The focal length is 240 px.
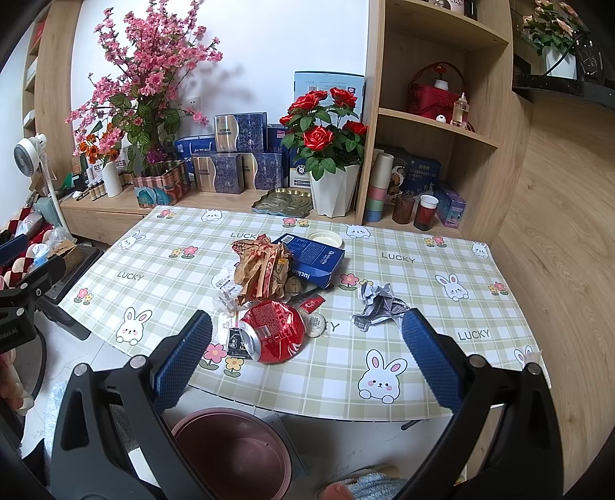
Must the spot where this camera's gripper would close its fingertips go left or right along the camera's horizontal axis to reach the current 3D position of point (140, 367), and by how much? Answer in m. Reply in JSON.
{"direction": "left", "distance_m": 0.061}

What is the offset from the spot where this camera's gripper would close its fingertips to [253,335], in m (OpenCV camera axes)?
(-0.079, 0.091, 0.186)

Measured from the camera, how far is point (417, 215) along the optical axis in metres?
0.768

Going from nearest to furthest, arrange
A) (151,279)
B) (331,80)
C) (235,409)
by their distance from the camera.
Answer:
(235,409)
(151,279)
(331,80)

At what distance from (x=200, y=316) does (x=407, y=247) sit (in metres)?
0.628

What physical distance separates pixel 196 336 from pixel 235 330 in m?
0.297

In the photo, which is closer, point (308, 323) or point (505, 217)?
point (308, 323)

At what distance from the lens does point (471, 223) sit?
27.54 inches

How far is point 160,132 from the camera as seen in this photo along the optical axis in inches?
37.96

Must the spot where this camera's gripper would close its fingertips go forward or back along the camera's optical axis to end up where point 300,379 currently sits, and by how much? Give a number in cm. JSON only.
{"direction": "forward", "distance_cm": 19.9}

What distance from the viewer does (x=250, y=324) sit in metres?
0.327

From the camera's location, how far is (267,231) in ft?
2.174

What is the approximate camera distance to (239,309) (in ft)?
1.388

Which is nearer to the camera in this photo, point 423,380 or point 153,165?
point 423,380

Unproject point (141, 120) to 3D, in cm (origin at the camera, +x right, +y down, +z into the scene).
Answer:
(-74.9, -56.5, 75.7)

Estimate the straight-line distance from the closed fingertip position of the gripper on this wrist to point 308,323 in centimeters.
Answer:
29.2

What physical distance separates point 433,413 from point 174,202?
1.065 metres

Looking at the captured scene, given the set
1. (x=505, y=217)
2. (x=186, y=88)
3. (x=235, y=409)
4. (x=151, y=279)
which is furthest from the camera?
(x=186, y=88)

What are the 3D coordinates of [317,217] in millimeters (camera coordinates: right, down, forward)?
(31, -97, 798)

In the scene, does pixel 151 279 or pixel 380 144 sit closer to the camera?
pixel 151 279

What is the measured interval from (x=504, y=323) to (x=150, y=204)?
4.185 ft

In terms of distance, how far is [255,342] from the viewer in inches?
12.29

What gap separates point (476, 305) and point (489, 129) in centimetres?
57.0

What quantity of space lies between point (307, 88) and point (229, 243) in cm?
65.9

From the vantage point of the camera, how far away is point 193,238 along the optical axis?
2.034 feet

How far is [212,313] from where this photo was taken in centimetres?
42.1

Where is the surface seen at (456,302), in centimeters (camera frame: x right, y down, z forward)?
(34.6, 13.1, 46.3)
